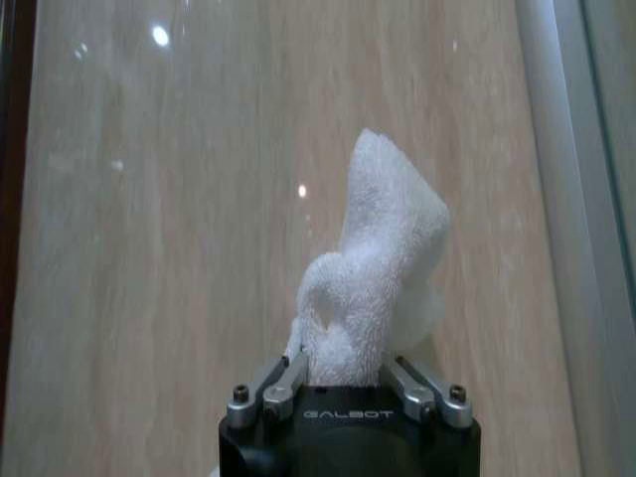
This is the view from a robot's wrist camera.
### Depth to the surface at (x=551, y=108), please. Answer in a sentence.
Seen from the camera, the surface at (x=551, y=108) lies at a depth of 9.8 in.

### Report the depth value at the surface at (x=411, y=147). Answer in a sentence.
The camera's distance to the surface at (x=411, y=147) comes out to 12.4 in.

### Depth comparison between the surface at (x=156, y=291) and the surface at (x=551, y=451): which is farther? Answer in a sentence.
In this photo, of the surface at (x=156, y=291) and the surface at (x=551, y=451), the more distant one is the surface at (x=156, y=291).

### In this picture, how far from the camera is the surface at (x=477, y=159)? Answer in a sentence.
The surface at (x=477, y=159) appears at a camera distance of 12.1 in.

### Looking at this photo, what's the depth of the surface at (x=339, y=180)? Answer in a sentence.
In camera coordinates, the surface at (x=339, y=180) has a depth of 12.4 in.

### So how far away from us is the surface at (x=508, y=353) in this picture? Answer in a sentence.
From the viewpoint of this photo, the surface at (x=508, y=353) is 11.0 in away.

